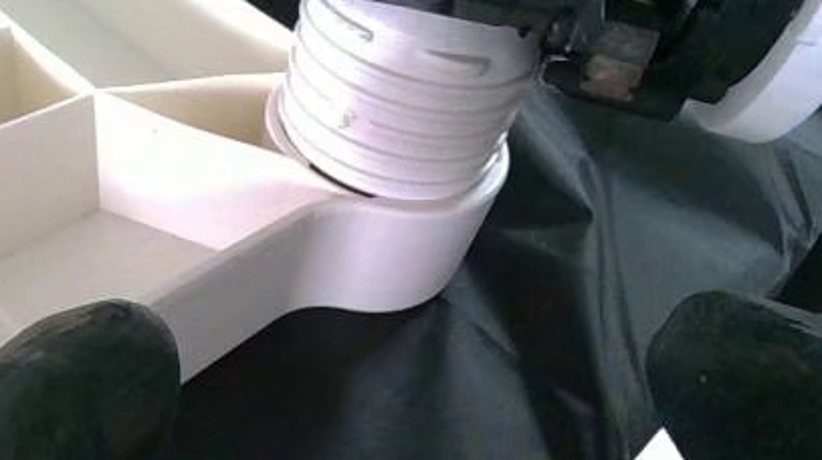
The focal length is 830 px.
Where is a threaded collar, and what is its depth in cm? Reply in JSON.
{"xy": [390, 105], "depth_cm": 15.6}
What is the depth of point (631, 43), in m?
0.12
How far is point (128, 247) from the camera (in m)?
0.18
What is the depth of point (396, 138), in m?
0.16
